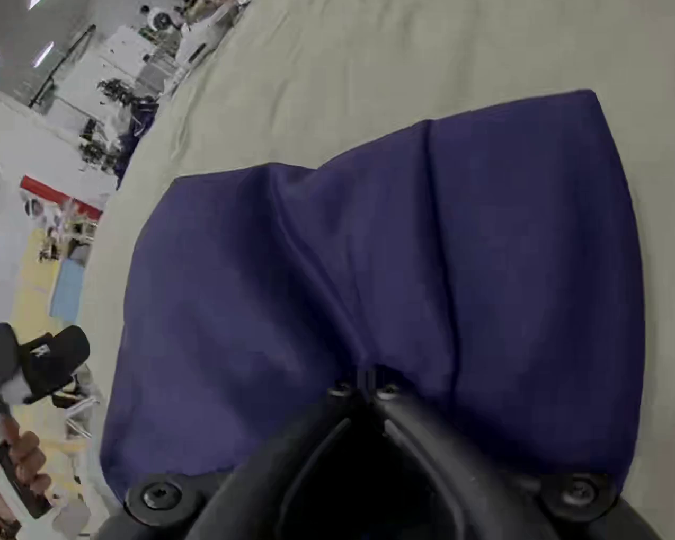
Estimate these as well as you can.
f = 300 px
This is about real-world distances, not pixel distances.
the spot at (369,53)–the spot at (592,383) distance = 22.1 cm.
the spot at (126,225)–the spot at (349,212) distance = 59.2 cm.
the spot at (582,335)–the spot at (611,197) distance = 4.4 cm.
camera-to-spot at (582,335) distance = 6.6 cm.
the spot at (349,212) camera distance = 12.0 cm.
depth to the spot at (369,53) = 17.2 cm.
range to the spot at (611,197) = 6.5 cm.
